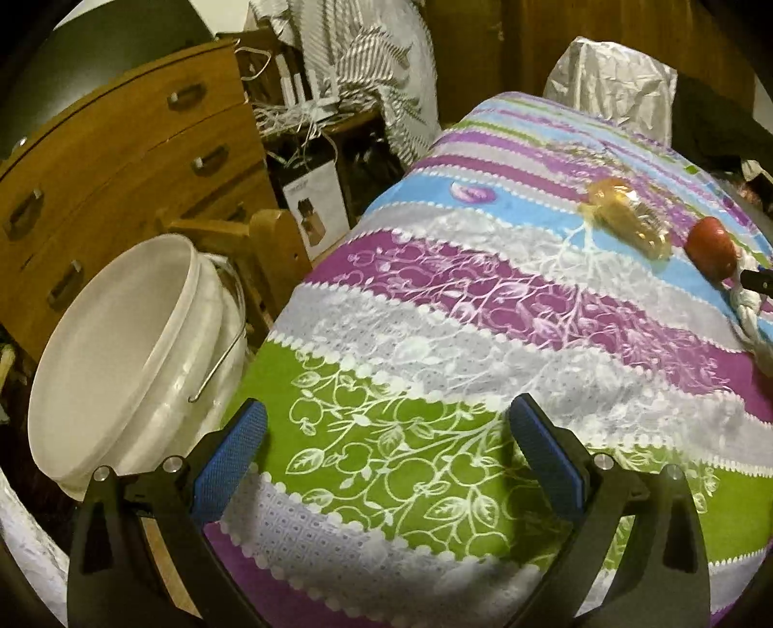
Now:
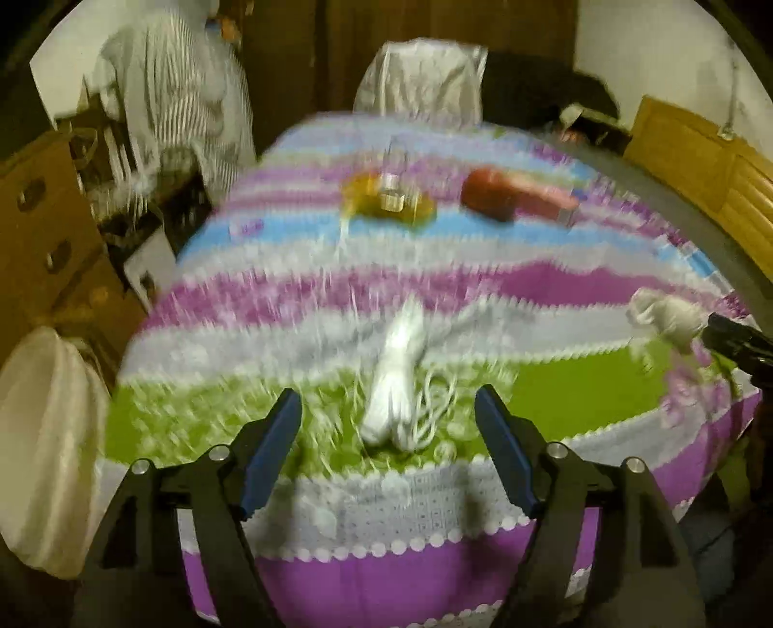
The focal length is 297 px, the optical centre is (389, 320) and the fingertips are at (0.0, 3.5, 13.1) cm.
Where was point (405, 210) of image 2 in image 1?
[650, 239]
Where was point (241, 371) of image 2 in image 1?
[491, 397]
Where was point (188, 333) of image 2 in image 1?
[404, 312]
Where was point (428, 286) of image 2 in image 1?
[672, 349]
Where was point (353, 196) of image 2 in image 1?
[599, 202]
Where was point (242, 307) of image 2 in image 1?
[484, 302]
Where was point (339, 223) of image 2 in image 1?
[583, 229]
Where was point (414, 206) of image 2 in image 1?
[661, 238]
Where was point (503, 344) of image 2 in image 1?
[720, 444]
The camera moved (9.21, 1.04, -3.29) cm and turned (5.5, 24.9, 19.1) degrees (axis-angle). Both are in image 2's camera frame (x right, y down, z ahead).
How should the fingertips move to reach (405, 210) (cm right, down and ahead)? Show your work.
In image 1: (650, 239)
Lens distortion: too large to triangulate
Depth ~ 31.7 cm
Right of the camera ~ 1.7 cm
Down from the camera ~ -12.3 cm
Offset = (right, down, depth) - fingertips = (1.7, -12.3, 31.7) - (0.0, 3.5, 13.1) = (1.7, -15.8, 18.6) cm
Would the fingertips close on that exact spot? no
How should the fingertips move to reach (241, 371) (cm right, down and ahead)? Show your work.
In image 1: (491, 397)
Lens distortion: too large to triangulate
Depth ~ 16.7 cm
Right of the camera ~ -9.2 cm
Down from the camera ~ 3.2 cm
Offset = (right, down, depth) - fingertips = (-9.2, 3.2, 16.7) - (0.0, 3.5, 13.1) = (-9.2, -0.3, 3.6) cm
Would the fingertips close on that exact spot? no
